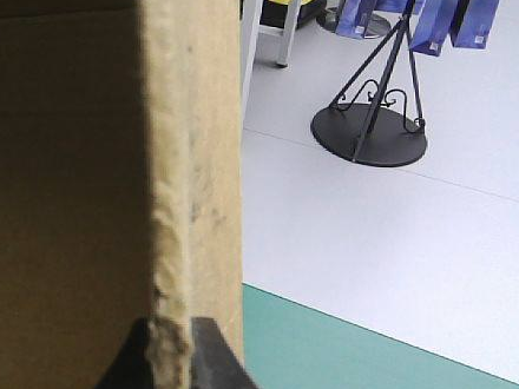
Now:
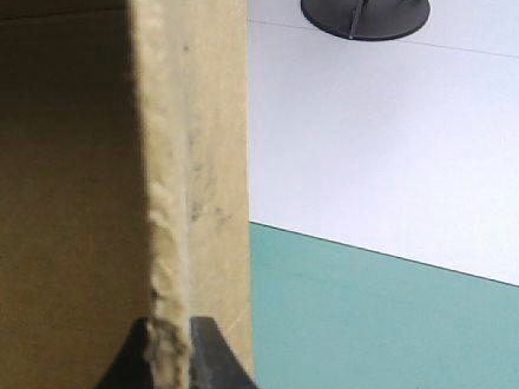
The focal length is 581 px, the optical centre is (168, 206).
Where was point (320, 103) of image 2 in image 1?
[322, 214]
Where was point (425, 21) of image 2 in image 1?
[422, 155]
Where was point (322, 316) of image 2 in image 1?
[309, 368]
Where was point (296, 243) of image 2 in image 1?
[293, 310]
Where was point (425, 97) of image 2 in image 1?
[417, 221]
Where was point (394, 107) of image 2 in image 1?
[389, 227]
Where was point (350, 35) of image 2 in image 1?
[353, 159]
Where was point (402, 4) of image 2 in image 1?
[402, 137]
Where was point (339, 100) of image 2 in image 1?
[339, 214]
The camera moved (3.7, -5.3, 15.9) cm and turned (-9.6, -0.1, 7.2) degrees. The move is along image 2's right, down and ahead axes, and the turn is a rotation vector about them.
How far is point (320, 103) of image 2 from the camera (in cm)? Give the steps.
Match in image 1: (322, 214)
Lens distortion: small
Without the rotation = (322, 214) rotated by (9.6, 0.1, -7.2) degrees = (319, 96)
Shift in y = 96 - 103 = -7 px, too small to triangulate
Depth by eye ≈ 205.6 cm
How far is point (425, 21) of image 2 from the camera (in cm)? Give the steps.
Match in image 1: (422, 155)
Lens distortion: small
Without the rotation = (422, 155) rotated by (9.6, 0.1, -7.2) degrees = (417, 22)
Shift in x = 417 - 425 = -8 px, too small to triangulate
Depth by eye ≈ 233.2 cm
